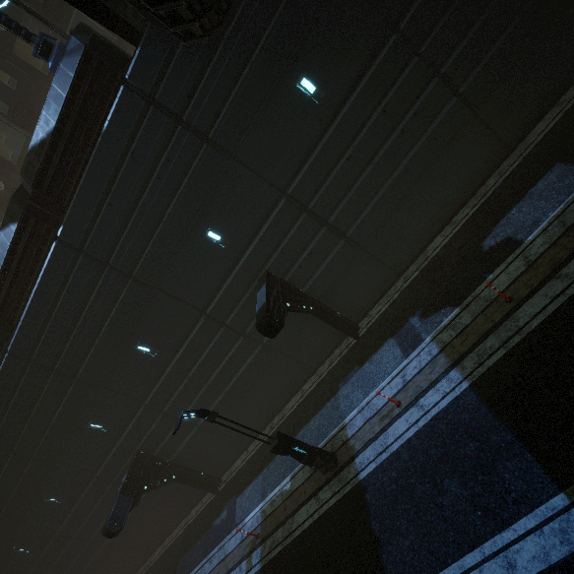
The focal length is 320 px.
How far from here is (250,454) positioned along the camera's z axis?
1659 centimetres

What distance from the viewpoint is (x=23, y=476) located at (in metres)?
17.0

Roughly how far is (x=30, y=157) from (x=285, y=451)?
44.0ft

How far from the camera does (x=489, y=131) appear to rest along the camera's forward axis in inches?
431

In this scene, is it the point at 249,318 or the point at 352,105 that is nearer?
the point at 352,105

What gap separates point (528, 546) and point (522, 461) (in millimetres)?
1425

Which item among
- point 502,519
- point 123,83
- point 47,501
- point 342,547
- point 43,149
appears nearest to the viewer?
point 502,519

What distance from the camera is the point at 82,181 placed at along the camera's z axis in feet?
35.4

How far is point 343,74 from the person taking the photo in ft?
32.7

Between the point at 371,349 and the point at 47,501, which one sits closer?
the point at 371,349

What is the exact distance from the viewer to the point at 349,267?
1299cm

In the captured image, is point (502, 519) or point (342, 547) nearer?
point (502, 519)

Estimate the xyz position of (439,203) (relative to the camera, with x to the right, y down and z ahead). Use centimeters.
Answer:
(593, -325, 1200)

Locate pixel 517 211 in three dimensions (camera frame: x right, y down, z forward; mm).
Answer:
(7247, -2385, 9667)

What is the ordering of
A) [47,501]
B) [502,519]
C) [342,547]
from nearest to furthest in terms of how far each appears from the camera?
[502,519], [342,547], [47,501]

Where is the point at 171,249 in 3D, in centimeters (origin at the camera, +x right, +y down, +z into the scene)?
(-435, -142, 1204)

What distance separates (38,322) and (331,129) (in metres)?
13.6

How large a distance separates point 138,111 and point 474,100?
1098 cm

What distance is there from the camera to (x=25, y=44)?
59.3 ft

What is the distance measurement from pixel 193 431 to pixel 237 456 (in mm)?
3188

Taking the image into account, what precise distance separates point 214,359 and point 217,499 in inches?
340

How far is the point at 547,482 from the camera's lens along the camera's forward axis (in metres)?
5.90

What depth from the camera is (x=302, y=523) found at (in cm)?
1088
